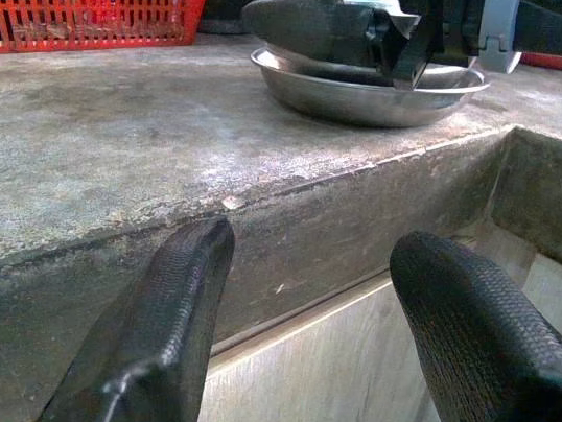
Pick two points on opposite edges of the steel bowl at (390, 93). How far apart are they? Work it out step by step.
Actual span ≈ 12.7 cm
Opposite edges: (265, 82), (465, 101)
Span in the image = √((465 − 265)² + (101 − 82)²) = 201 px
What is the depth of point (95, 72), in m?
0.350
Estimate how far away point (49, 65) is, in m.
0.362
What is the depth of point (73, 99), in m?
0.278
